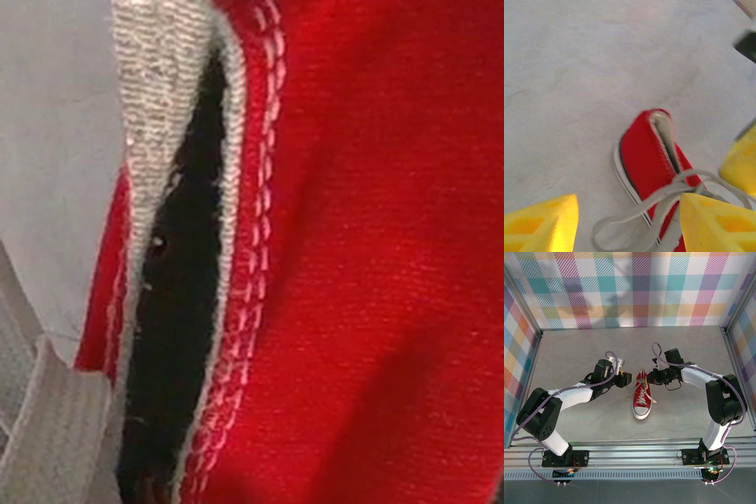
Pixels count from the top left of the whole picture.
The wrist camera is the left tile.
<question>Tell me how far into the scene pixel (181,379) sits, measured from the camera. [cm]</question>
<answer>10.9 cm</answer>
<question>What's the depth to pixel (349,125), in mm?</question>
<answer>94 mm</answer>
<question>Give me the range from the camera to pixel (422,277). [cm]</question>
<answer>10.4 cm</answer>
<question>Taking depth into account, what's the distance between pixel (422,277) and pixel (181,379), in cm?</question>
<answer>3.1 cm</answer>
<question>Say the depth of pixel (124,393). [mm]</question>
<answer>110 mm</answer>
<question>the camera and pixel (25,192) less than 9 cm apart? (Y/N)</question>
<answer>N</answer>
